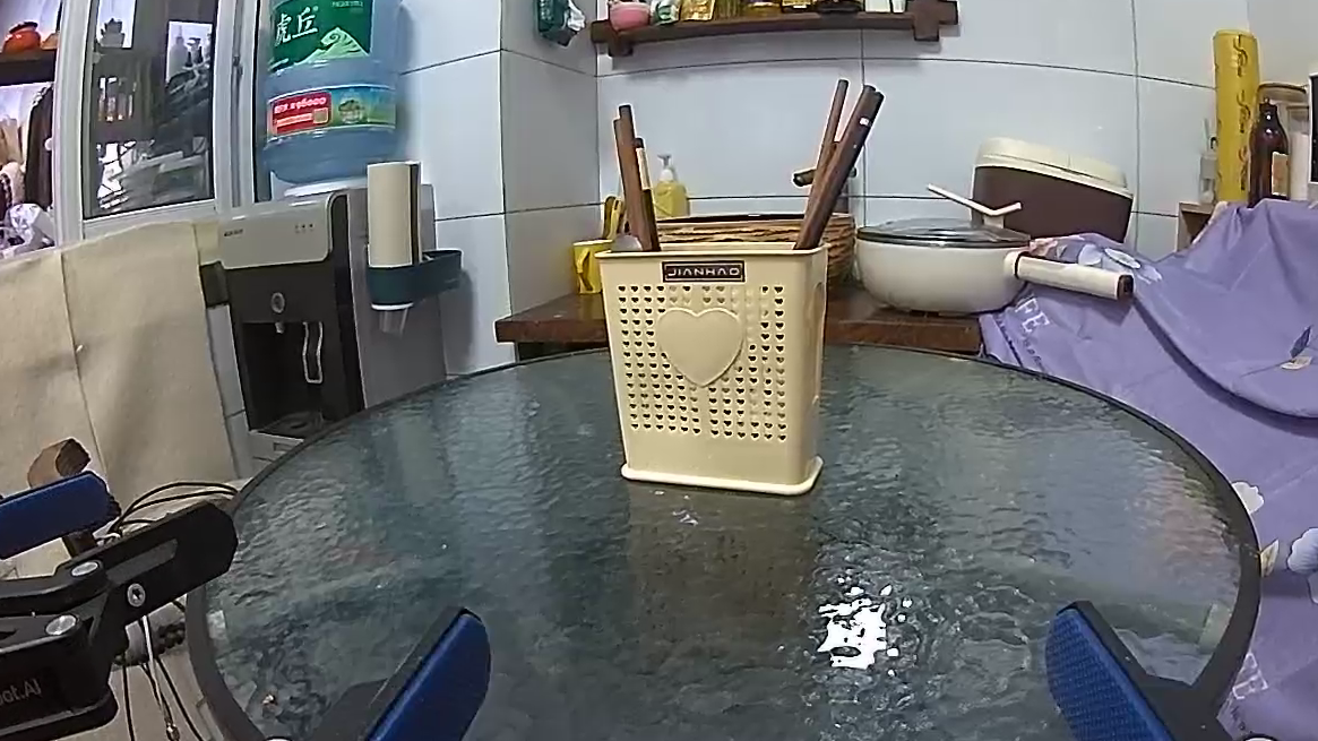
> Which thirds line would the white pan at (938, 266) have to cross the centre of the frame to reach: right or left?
Left
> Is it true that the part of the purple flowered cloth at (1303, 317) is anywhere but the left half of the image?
Yes
